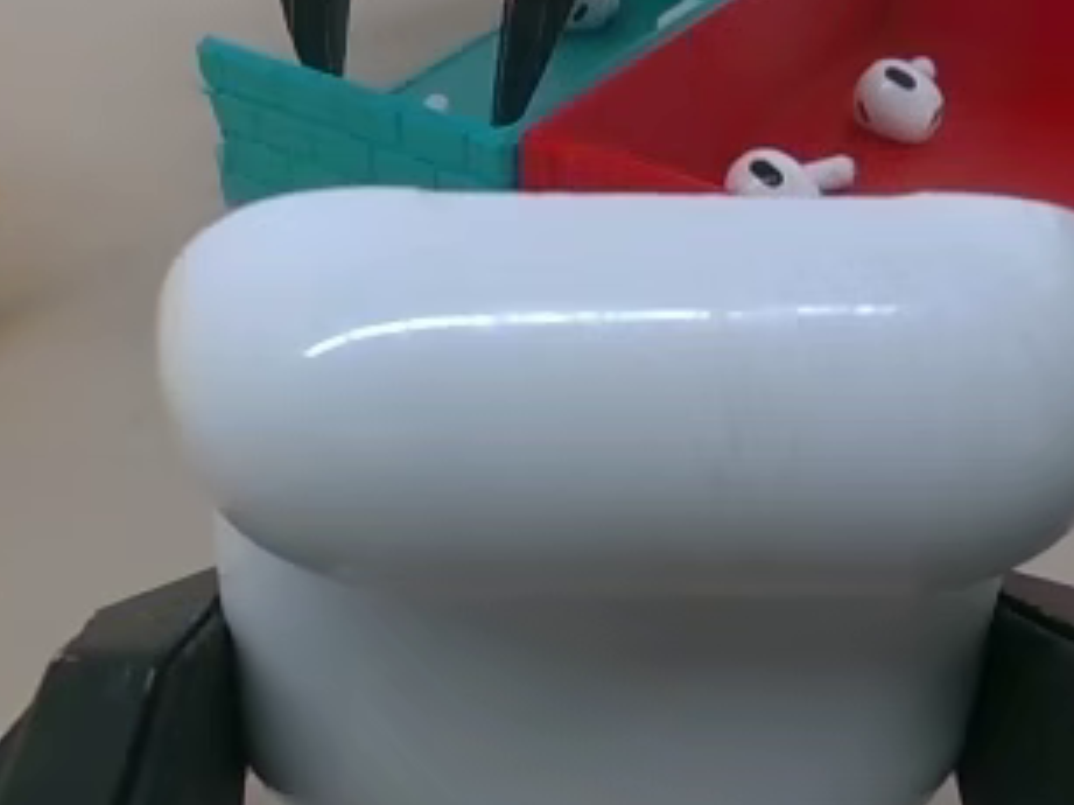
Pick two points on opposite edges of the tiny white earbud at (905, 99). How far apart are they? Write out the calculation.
Real size ≈ 1.6 cm
Endpoints: (855, 99), (942, 99)
Size in pixels = 942 − 855 = 87 px
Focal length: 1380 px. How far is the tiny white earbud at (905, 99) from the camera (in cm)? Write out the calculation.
Depth = focal length × real size / size in pixels = 1380 × 1.6 / 87 = 25.4 cm
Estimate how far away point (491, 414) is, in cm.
6.7
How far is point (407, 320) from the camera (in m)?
0.068
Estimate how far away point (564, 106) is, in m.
0.218
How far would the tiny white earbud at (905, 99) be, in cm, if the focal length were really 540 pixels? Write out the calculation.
Depth = focal length × real size / size in pixels = 540 × 1.6 / 87 = 9.9 cm
